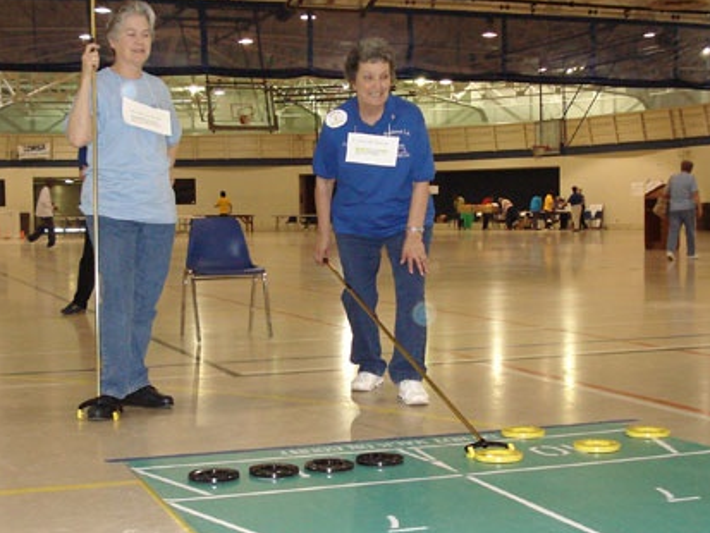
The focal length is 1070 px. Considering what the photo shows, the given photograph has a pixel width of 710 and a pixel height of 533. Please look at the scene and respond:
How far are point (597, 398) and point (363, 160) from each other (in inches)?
61.8

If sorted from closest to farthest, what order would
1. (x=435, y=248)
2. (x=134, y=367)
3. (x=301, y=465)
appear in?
(x=301, y=465) < (x=134, y=367) < (x=435, y=248)

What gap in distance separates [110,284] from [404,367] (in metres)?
1.44

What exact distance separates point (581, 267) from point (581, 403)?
11.0 meters

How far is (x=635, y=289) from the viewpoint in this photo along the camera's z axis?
37.7 ft

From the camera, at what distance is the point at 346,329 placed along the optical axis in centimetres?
810

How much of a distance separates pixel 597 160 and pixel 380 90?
39674mm

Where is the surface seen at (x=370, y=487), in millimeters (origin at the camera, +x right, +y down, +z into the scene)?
(49, 708, 3422)

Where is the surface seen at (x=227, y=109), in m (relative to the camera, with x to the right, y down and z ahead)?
(-4.45, -5.50, 37.52)

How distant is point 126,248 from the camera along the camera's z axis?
4.75 meters

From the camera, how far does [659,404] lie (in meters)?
4.87

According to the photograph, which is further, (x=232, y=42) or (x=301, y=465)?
(x=232, y=42)

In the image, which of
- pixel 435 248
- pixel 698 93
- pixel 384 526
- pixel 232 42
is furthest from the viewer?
pixel 698 93

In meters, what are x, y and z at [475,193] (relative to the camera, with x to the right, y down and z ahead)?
(5.51, -3.34, 49.58)

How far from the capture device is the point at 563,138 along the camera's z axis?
4295cm

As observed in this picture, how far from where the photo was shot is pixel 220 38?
1848 cm

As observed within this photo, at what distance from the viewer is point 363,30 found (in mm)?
18947

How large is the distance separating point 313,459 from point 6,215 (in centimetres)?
3756

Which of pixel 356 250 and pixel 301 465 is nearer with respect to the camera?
pixel 301 465

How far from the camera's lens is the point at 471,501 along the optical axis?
325cm

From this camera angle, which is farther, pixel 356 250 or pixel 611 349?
pixel 611 349

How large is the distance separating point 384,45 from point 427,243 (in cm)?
96

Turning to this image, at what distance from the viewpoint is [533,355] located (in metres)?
6.57
